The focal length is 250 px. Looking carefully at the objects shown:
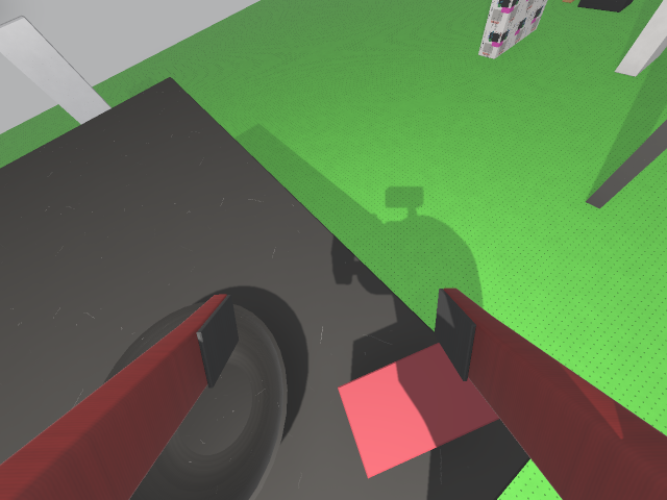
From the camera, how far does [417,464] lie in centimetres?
18.3

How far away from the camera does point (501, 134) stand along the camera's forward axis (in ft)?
4.827

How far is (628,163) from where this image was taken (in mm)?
962

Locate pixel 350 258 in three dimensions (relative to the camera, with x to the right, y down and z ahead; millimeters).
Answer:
(19, 10, 276)

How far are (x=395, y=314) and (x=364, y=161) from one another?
1471 millimetres

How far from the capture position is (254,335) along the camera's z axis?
8.95 inches

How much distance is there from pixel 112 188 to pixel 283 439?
478 millimetres

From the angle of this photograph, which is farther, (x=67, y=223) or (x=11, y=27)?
(x=11, y=27)

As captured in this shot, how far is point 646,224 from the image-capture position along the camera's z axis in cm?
106.8

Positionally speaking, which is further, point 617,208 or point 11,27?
point 617,208

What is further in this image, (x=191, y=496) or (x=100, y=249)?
(x=100, y=249)

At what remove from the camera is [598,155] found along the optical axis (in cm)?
127.9

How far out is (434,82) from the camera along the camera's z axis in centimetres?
184.6

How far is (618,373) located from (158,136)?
4.820 feet

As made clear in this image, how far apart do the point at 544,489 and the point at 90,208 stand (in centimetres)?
131.4

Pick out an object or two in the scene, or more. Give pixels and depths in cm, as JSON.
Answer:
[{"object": "bowl", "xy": [221, 419], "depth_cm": 21.8}, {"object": "box", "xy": [411, 408], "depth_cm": 15.0}]

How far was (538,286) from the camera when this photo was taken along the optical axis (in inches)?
40.39

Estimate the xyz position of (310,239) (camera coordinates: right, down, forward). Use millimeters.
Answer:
(-28, -13, 300)
